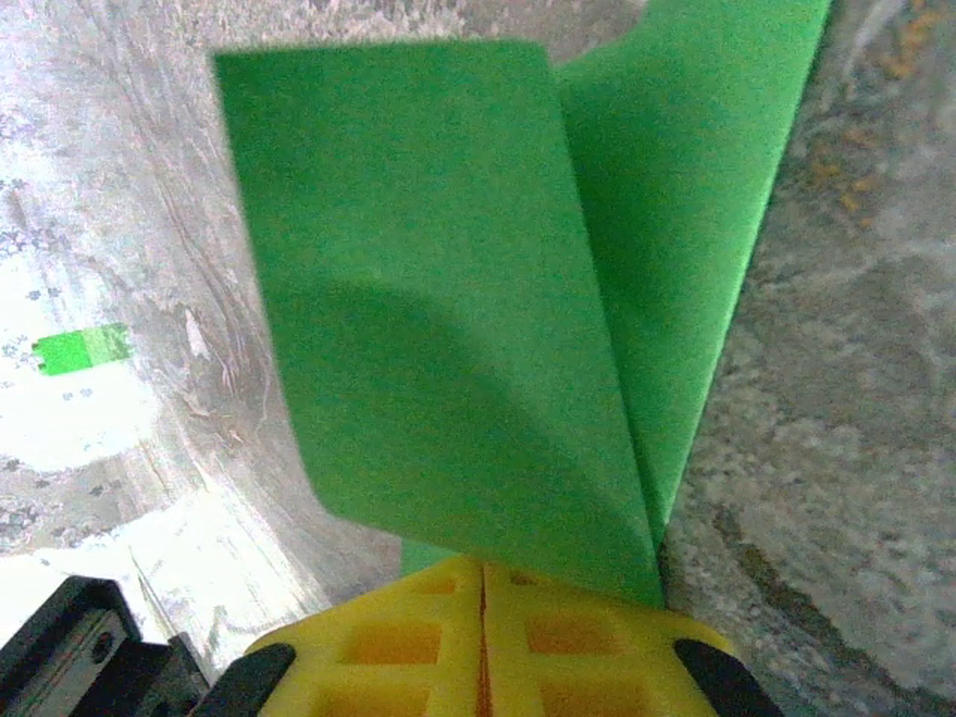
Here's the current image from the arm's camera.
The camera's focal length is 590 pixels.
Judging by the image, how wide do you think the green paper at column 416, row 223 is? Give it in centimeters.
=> 3.4 cm.
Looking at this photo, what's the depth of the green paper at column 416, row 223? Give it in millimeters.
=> 55 mm.
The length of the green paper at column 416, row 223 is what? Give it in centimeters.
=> 5.6 cm.
